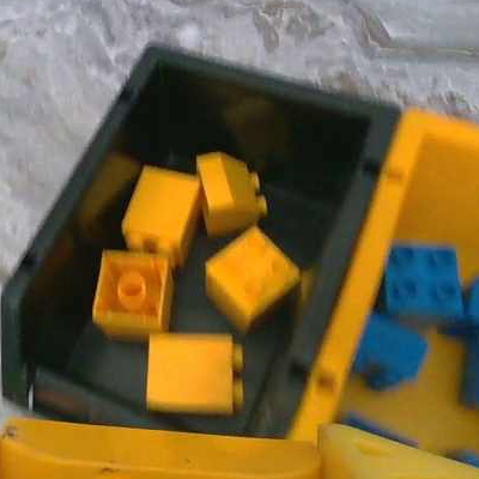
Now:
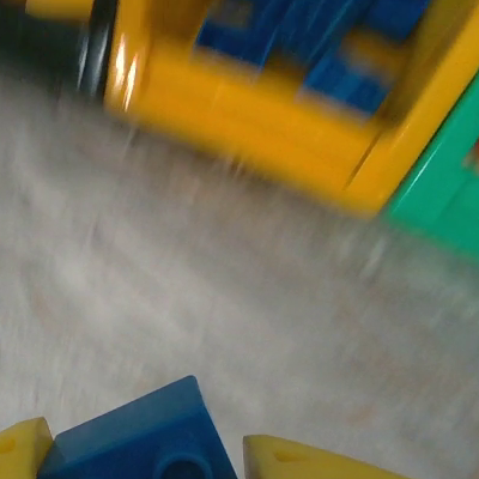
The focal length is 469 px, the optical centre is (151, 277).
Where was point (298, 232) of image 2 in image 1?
out of view
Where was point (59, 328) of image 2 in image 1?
out of view
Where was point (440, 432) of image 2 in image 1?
out of view
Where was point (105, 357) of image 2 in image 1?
out of view
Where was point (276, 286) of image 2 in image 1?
out of view
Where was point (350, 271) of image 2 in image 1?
out of view
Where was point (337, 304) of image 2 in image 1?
out of view
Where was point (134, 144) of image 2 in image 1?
out of view
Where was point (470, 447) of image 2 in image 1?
out of view
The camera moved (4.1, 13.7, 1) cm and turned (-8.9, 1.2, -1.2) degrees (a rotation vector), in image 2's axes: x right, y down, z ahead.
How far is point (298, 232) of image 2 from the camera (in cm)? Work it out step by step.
Match in image 1: out of view, so can't triangulate
Estimated depth ≈ 20.8 cm
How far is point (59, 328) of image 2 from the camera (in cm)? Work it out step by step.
Match in image 1: out of view, so can't triangulate
Estimated depth ≈ 20.9 cm
